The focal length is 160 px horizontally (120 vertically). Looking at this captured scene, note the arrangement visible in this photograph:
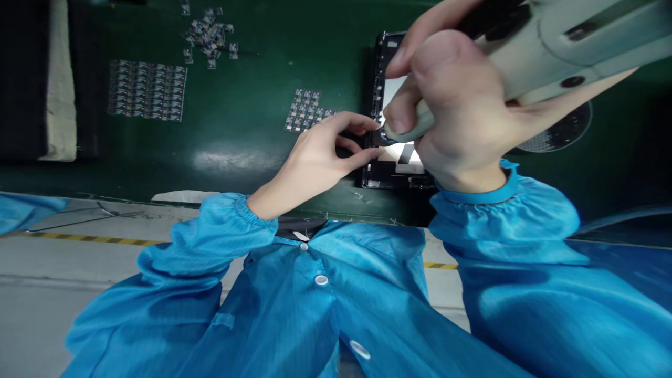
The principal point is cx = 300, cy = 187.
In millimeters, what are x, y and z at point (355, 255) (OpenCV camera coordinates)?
(112, 186, 337)

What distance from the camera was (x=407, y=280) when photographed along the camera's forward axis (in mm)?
318

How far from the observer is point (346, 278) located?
278mm

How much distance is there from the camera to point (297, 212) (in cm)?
24.5

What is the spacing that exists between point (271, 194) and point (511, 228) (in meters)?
0.224

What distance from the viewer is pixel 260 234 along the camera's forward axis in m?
0.203

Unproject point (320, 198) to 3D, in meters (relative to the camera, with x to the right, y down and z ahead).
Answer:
(0.029, 0.023, 0.243)

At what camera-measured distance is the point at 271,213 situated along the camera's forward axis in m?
0.183

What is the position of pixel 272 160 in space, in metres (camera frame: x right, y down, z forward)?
(-0.041, -0.049, 0.235)

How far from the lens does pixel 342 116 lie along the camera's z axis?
16.6cm

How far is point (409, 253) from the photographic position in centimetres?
36.6

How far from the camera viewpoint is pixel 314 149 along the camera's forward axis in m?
0.164

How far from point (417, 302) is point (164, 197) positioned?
41.2 centimetres

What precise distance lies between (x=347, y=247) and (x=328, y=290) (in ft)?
0.420

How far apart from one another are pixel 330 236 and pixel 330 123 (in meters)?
0.305

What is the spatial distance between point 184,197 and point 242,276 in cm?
21.2

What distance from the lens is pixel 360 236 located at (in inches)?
15.02

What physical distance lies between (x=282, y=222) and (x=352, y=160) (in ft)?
0.990
